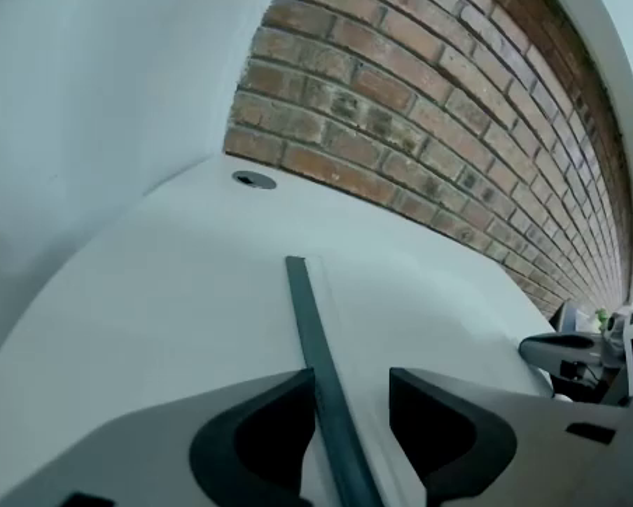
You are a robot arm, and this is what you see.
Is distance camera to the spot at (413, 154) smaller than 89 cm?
Yep
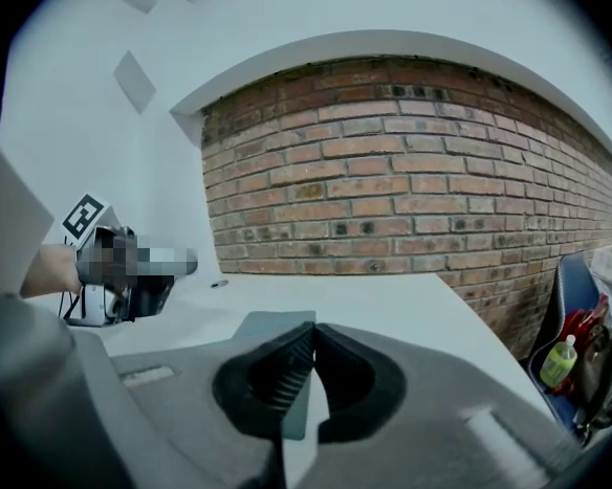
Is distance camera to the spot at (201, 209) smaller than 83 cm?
Yep
